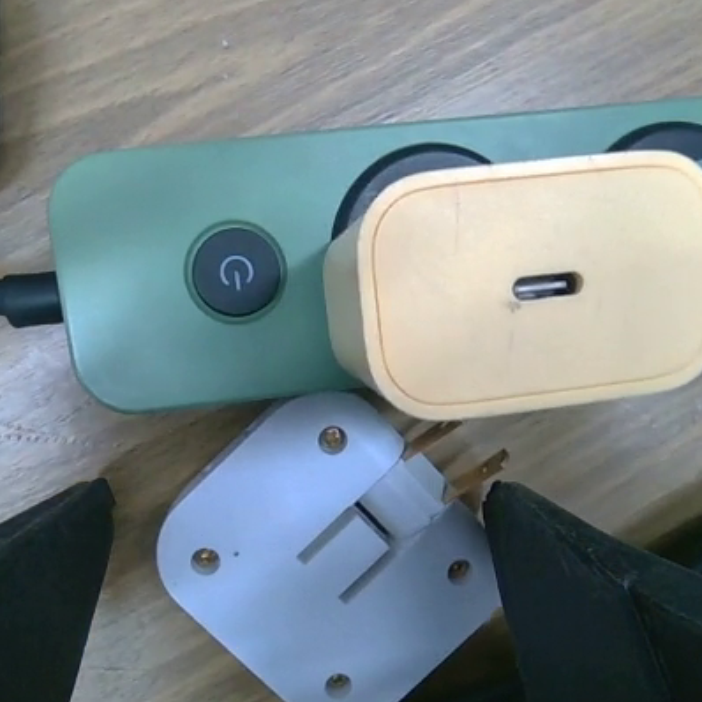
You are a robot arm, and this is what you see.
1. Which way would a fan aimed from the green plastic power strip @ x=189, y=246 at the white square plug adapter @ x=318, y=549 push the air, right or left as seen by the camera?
Right
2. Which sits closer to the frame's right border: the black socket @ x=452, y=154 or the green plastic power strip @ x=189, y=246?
The black socket
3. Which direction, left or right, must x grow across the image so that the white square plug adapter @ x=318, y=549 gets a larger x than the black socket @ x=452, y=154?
Left
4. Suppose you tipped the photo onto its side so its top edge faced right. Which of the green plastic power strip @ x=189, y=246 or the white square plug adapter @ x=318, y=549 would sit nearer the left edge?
The white square plug adapter
